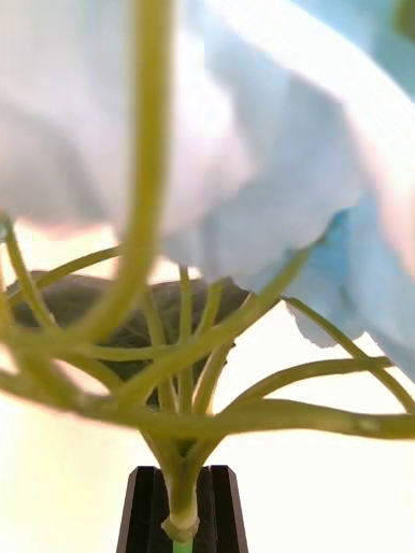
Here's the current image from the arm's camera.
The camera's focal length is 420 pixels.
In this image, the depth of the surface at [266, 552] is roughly 32.2 cm.
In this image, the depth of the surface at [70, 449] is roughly 28.3 cm.
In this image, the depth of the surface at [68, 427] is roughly 27.9 cm.
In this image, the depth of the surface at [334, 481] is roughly 31.6 cm.
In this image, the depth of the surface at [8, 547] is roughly 29.3 cm.
